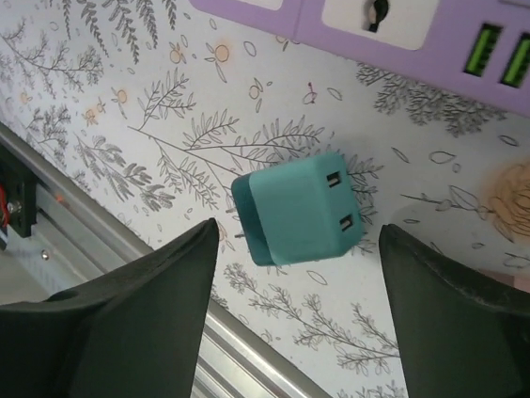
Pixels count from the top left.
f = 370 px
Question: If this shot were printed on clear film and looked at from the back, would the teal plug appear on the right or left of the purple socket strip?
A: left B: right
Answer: B

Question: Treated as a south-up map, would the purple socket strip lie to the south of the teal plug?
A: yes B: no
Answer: A

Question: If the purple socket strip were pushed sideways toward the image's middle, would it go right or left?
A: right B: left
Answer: B

